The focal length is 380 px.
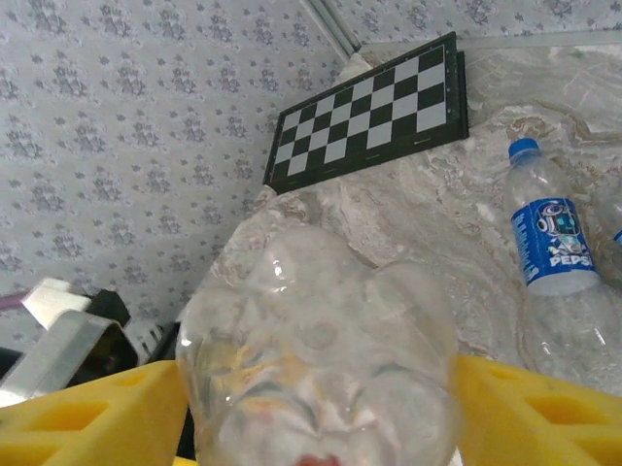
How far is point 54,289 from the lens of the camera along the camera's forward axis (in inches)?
6.71

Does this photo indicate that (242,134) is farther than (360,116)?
Yes

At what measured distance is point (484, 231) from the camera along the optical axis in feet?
1.457

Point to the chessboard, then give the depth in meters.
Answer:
(379,116), 0.587 meters

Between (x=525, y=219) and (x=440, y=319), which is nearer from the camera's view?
(x=440, y=319)

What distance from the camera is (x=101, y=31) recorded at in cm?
56.7

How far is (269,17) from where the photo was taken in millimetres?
715

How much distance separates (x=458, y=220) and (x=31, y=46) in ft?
2.057

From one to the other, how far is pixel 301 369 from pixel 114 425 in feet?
0.120

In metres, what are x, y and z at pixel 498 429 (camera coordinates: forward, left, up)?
(0.070, -0.035, -0.037)

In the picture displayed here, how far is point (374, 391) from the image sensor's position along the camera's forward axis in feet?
0.259

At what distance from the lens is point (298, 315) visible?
93mm

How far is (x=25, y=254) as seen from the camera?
602 millimetres

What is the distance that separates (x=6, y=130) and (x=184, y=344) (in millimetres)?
631

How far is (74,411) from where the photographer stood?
0.071 m

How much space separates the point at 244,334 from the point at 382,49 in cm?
78.3

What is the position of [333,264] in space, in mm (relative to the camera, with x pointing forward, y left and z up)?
(103, -6, -8)

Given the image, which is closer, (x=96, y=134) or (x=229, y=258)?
(x=96, y=134)
